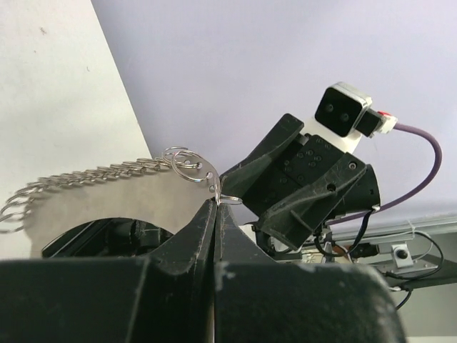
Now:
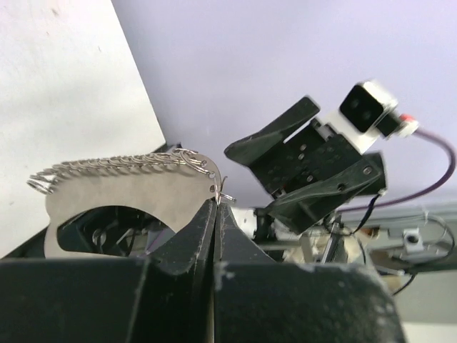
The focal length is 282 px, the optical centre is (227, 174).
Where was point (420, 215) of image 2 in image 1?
[408, 230]
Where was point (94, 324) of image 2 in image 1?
on the gripper
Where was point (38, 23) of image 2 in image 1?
[25, 41]
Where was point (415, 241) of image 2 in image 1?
[405, 256]
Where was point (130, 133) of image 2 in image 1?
[118, 154]
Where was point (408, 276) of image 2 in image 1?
[405, 293]
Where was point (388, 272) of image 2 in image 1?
hidden
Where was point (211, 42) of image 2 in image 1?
[200, 63]
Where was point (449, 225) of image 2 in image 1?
[435, 238]
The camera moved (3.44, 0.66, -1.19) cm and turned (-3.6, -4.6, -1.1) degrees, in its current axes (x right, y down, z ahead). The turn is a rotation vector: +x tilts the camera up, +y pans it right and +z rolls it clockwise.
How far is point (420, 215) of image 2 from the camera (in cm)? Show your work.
Match in image 1: (408, 230)
Lens distortion: small
Without the rotation = (408, 230) rotated by (3.6, 4.6, 1.1) degrees = (438, 218)
Disparity in x = 438 - 420 = 18 px
Pixels from centre = 438 - 227 = 211 px
Depth = (focal length · move right - pixels from centre · move ahead) / disparity = (282 · 3.44 - 211 · (-1.19)) / 18 = (970.08 - (-251.09)) / 18 = 1221.17 / 18 = 67.8 cm
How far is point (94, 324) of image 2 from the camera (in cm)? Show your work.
Match in image 1: it moves with the camera, so can't triangulate
Depth by eye ≈ 2.9 cm
